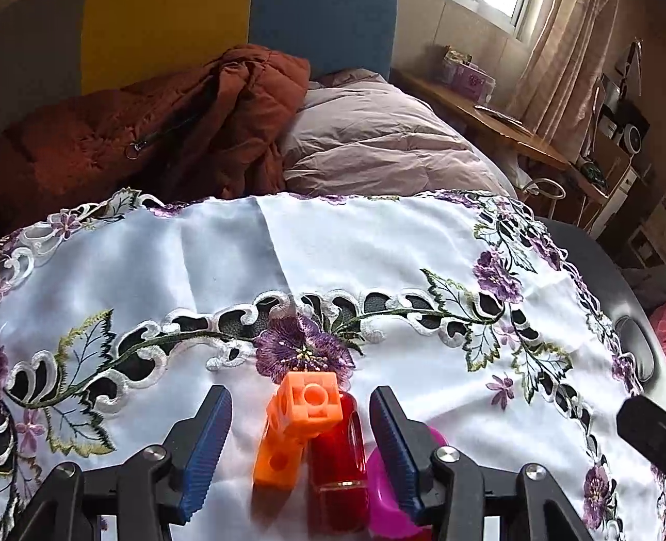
farther target (the point at (308, 510), the rust-coloured jacket located at (163, 128)):
The rust-coloured jacket located at (163, 128)
the red translucent cylinder located at (341, 474) z-depth:
12 centimeters
the point at (130, 330) z distance from camera:
16 centimeters
the orange block located at (302, 427) depth value:
11 centimeters
closest between the point at (505, 147) and the point at (122, 290):
The point at (122, 290)
the rust-coloured jacket located at (163, 128) distance from the point at (130, 330):
36 centimeters
camera depth of the point at (198, 115):
40 centimeters
camera-to-point at (124, 483) distance:
5 centimeters
